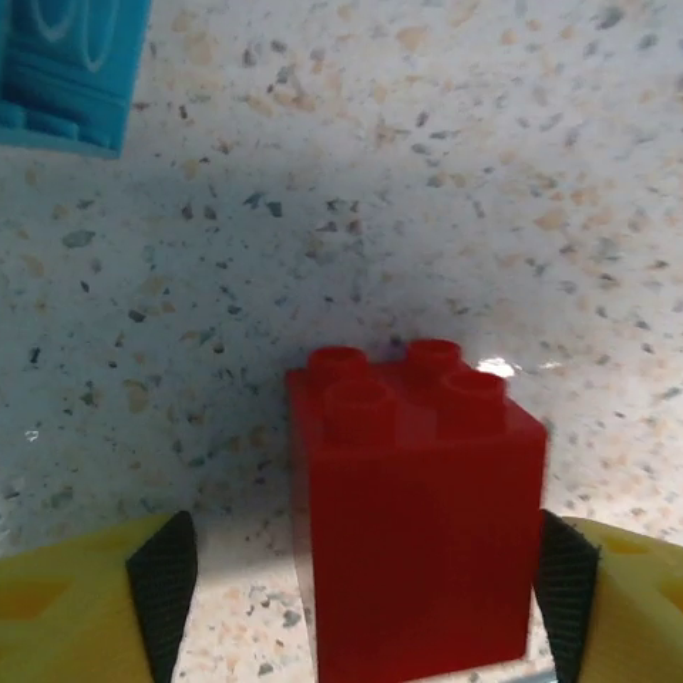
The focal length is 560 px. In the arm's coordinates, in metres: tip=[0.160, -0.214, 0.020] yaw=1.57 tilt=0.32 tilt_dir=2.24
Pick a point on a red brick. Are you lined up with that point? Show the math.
Red brick: pixel (414, 527)
Going straight down, the gripper lands at: (364, 544)
Offset right in the picture ≈ 0.002 m
Offset up in the picture ≈ 0.016 m
Picture right, in the arm's axes = (cos(yaw), sin(yaw)) = (cos(1.57), sin(1.57)) = (0.001, 1.000)
Picture up, in the arm's axes = (-sin(yaw), cos(yaw)) = (-1.000, 0.001)
Move = offset right * picture right + offset up * picture up = 0.002 * (0.001, 1.000) + 0.016 * (-1.000, 0.001) = (-0.016, 0.002) m
New position = tip + move = (0.160, -0.214) + (-0.016, 0.002) = (0.144, -0.212) m
Distance to move = sqrt((-0.016)^2 + 0.002^2) = 0.016 m
Lined up (within 0.02 m)? 0.016 < 0.02, so yes
